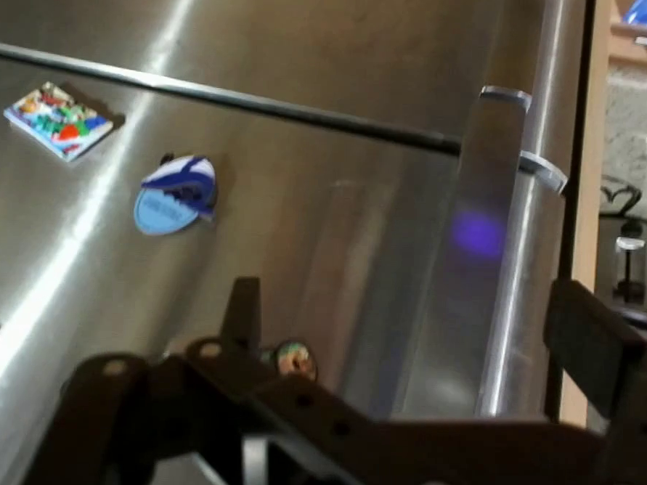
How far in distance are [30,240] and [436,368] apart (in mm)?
291

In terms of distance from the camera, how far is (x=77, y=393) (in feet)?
0.32

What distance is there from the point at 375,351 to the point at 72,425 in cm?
25.5

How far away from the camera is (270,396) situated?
93mm

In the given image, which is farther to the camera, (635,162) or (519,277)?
(635,162)

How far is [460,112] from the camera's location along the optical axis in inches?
17.14

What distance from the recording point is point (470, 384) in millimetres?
277

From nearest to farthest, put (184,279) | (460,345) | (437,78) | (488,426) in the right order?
(488,426) < (460,345) < (184,279) < (437,78)

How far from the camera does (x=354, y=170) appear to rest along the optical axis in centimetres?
40.5

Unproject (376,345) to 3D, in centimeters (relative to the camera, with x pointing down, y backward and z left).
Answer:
(6.4, -33.3, -3.3)

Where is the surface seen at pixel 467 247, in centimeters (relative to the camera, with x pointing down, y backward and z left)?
(0.3, -32.0, -8.5)

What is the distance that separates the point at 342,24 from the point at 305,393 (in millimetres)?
475

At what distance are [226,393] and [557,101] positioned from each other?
1.308 feet

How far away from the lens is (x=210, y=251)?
364mm

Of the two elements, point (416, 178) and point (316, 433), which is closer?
point (316, 433)

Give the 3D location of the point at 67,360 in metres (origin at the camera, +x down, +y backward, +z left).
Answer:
(0.073, -0.323, 0.158)

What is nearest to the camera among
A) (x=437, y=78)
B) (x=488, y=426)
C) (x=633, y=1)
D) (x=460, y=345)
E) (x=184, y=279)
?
(x=488, y=426)

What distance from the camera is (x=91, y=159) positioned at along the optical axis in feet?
1.36

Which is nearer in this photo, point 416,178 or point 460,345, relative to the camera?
point 460,345

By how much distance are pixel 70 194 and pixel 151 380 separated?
0.33 meters

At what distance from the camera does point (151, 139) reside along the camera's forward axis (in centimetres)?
42.7

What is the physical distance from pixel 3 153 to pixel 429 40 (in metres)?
0.38

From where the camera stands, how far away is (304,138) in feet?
1.39
